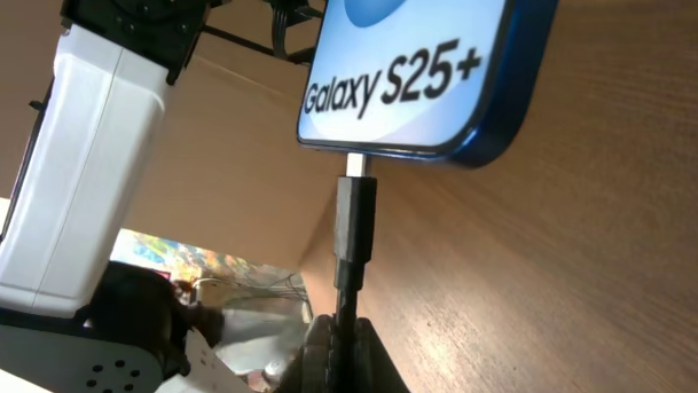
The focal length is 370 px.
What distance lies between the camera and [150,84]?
20.9 cm

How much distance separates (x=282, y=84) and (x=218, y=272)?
2095 mm

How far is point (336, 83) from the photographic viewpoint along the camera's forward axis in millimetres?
86

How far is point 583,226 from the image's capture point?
0.345 metres

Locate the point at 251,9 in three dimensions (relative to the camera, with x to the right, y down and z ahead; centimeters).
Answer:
(-18.2, -34.9, 69.3)

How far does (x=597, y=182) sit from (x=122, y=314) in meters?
0.417

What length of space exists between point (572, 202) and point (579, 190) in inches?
0.50

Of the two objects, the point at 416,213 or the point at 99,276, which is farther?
the point at 416,213

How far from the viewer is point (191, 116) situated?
750mm

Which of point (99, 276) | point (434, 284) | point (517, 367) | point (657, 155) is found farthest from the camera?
point (434, 284)

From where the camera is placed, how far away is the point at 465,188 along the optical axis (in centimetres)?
50.2

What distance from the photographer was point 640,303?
0.288m

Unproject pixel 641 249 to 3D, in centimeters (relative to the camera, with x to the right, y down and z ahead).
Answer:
(23.8, 4.3, 29.9)

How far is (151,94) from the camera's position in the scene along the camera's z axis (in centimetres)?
21.1

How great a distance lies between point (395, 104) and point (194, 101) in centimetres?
76.5

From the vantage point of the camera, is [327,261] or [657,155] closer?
[657,155]

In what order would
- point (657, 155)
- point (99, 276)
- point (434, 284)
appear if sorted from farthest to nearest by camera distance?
point (434, 284), point (657, 155), point (99, 276)

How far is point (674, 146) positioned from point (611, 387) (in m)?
0.201

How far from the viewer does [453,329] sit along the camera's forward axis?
1.462 ft

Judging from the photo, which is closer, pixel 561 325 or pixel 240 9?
pixel 561 325

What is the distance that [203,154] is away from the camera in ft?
2.573

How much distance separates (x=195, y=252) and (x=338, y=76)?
2.645 metres

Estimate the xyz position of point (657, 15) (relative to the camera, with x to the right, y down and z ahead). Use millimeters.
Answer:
(289, -170, 345)
